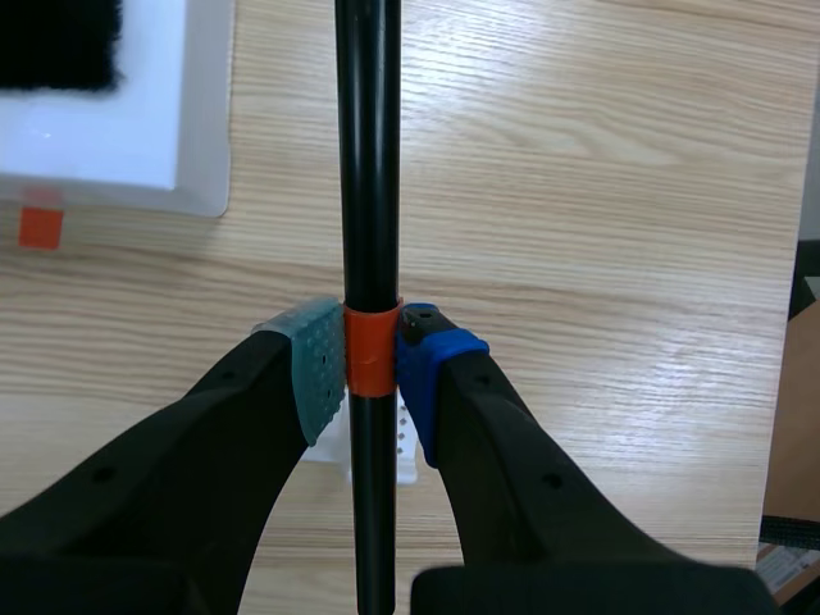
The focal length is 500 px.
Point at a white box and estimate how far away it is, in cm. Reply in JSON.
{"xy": [142, 142], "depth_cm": 17.8}
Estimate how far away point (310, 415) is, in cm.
10.6
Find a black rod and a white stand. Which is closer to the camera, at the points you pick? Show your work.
Black rod: pixel (369, 192), depth ≈ 10.1 cm
White stand: pixel (406, 458), depth ≈ 25.9 cm
Depths: 10.1 < 25.9
Closer to the camera: black rod
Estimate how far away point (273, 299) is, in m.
0.267
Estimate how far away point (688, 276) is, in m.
0.296
